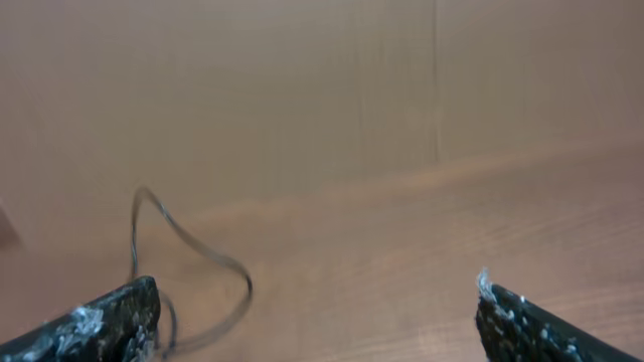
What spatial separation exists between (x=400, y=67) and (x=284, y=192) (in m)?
0.321

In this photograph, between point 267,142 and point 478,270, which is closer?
point 478,270

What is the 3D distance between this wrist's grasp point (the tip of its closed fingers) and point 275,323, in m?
0.280

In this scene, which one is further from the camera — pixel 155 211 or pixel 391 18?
pixel 155 211

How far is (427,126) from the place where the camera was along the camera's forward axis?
0.640 meters

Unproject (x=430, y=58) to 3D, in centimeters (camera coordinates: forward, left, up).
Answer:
(59.4, -19.5, 22.4)

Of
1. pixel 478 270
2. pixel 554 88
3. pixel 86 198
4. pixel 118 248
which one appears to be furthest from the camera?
pixel 554 88

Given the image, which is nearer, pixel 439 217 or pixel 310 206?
pixel 439 217

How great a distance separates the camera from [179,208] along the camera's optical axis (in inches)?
24.83

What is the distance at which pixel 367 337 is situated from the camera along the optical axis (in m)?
0.311

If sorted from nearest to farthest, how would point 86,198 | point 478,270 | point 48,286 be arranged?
point 478,270 → point 48,286 → point 86,198

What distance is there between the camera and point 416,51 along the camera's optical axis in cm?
58.6

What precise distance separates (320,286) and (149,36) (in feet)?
1.537

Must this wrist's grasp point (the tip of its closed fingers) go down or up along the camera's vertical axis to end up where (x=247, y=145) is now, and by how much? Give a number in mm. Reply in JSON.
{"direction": "up", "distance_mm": 101}

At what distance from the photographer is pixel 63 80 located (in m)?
0.525

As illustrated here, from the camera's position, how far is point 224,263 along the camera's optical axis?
458 mm

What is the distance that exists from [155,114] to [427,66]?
19.37 inches

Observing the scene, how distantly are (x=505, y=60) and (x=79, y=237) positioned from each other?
2.840ft

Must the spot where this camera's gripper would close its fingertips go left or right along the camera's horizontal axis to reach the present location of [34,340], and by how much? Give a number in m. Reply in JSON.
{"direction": "left", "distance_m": 0.051}

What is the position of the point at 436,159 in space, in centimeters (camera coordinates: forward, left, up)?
(66.7, -23.1, 4.6)

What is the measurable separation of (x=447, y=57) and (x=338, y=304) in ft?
1.585

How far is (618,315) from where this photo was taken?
0.293 meters

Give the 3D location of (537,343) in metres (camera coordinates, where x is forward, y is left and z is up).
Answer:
(0.070, -0.046, -0.035)

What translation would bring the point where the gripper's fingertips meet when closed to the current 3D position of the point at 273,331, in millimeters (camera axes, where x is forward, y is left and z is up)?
(241, 51, -121)

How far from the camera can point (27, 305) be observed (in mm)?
437

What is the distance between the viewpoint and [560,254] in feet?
1.222

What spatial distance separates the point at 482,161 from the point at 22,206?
870mm
